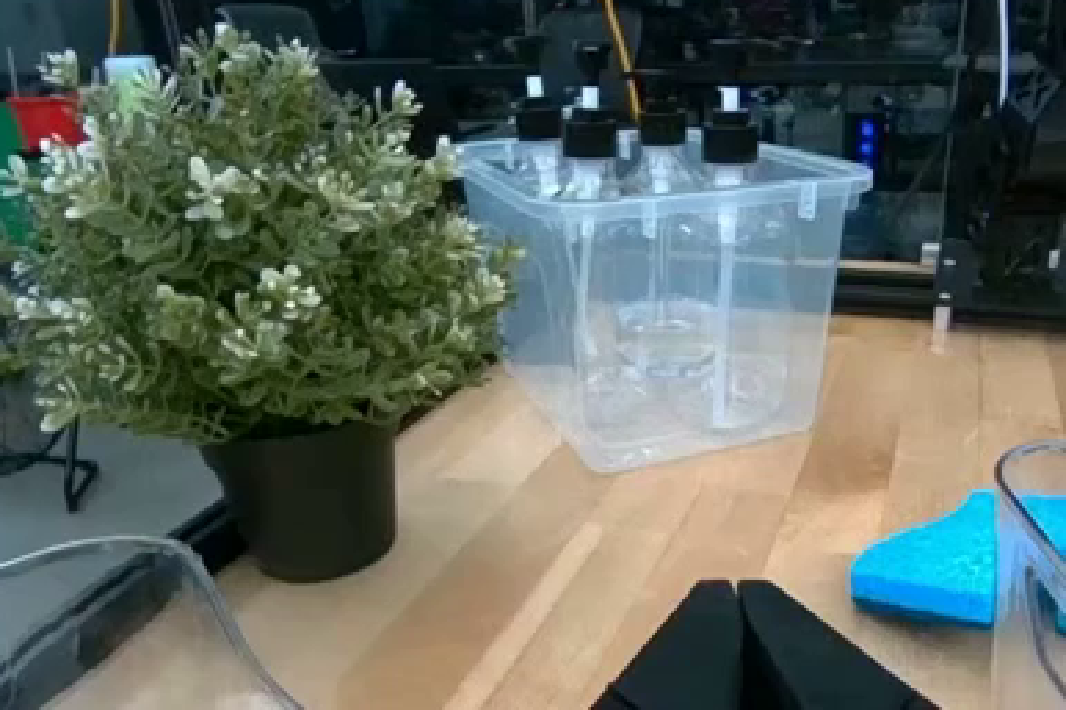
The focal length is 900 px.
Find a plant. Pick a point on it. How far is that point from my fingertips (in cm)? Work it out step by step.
Where the fingertips would meet: pixel (737, 623), depth ~ 11.0 cm
Plant: pixel (255, 294), depth ~ 30.0 cm
Forward = object depth - fingertip depth = 30.0 - 11.0 = 19.0 cm
Right of the fingertips ~ -14.5 cm
Down from the fingertips ~ -7.7 cm
Distance = sqrt(forward**2 + right**2 + down**2) = sqrt(19.0**2 + (-14.5)**2 + (-7.7)**2) = 25.1 cm
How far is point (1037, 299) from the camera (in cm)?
69.7
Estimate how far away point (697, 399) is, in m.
0.50
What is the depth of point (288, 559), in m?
0.40
